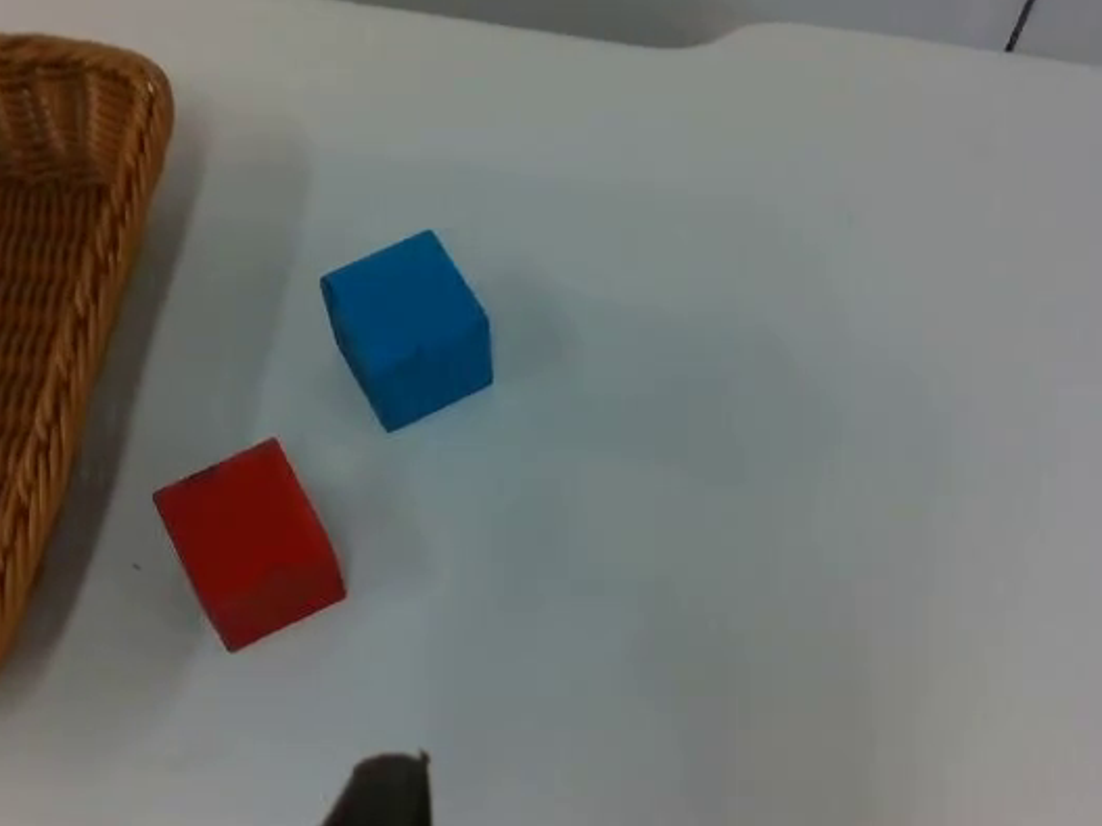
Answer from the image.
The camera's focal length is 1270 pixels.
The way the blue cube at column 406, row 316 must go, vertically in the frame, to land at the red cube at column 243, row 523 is down.
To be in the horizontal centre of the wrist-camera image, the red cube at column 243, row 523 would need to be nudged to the right.
